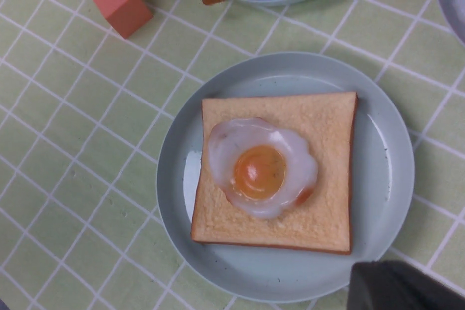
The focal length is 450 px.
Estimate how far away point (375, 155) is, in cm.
32.3
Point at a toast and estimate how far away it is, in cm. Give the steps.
Position in the image: (312, 227)
Edges: (271, 247), (276, 97)
Apparent span = sqrt((276 - 271)^2 + (247 - 97)^2) = 150 px
True span: about 11.3 cm
Depth = focal length * true span / apparent span = 450 * 11.3 / 150 = 33.9 cm
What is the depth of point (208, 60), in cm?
39.0
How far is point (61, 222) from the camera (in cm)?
40.2
